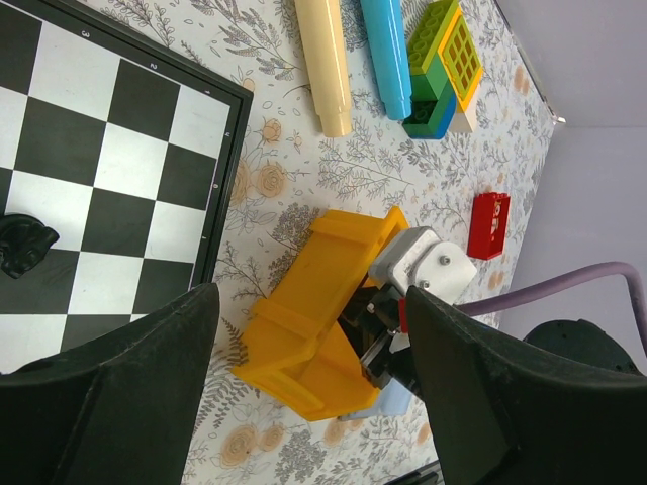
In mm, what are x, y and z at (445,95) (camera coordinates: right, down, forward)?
(141, -164, 430)

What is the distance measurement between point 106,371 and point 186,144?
19.9cm

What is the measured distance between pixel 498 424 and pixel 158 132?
0.740ft

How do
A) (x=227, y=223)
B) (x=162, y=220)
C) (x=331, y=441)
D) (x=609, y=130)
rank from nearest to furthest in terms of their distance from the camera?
(x=162, y=220) < (x=227, y=223) < (x=331, y=441) < (x=609, y=130)

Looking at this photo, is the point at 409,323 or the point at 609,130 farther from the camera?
the point at 609,130

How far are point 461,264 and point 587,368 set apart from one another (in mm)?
153

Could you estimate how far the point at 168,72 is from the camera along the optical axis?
9.00 inches

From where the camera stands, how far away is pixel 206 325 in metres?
0.133

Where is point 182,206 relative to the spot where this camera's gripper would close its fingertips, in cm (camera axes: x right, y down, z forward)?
(-8.3, -4.3, 10.2)

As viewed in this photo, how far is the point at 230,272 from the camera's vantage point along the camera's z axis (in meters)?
0.313

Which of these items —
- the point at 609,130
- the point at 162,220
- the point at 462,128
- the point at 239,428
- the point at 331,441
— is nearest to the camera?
the point at 162,220

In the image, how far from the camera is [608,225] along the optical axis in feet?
2.573

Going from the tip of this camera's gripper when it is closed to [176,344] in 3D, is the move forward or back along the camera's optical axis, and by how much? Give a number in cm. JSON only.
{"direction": "back", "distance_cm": 4.6}

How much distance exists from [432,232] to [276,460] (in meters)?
0.304

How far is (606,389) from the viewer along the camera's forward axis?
0.048 m

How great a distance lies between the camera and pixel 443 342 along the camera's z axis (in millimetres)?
106

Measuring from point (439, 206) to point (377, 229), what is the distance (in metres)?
0.254

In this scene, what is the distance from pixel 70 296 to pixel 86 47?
0.130m

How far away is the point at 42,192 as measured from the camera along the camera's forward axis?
19.6cm

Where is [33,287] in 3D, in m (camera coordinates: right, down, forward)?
(-0.145, 0.021, 0.201)

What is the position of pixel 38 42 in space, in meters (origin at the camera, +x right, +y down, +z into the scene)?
(-0.130, -0.095, 0.184)

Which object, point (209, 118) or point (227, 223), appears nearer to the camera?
point (209, 118)

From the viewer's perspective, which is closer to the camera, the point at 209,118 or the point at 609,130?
the point at 209,118

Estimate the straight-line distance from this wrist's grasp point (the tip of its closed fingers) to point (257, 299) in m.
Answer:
0.197

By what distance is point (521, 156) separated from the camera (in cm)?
72.5

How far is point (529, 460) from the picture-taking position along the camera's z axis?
2.65 inches

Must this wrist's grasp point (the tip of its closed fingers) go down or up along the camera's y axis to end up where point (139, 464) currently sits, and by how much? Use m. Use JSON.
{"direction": "down", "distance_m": 0.028}
